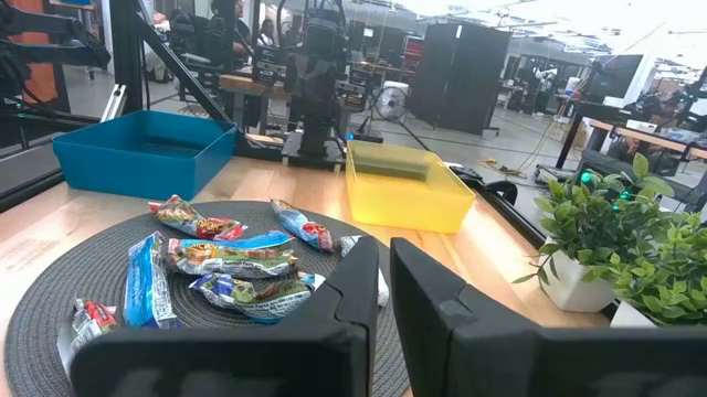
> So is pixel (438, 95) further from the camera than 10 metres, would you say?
no
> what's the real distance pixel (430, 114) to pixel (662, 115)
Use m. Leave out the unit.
2.2
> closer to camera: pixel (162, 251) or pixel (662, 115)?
pixel (162, 251)
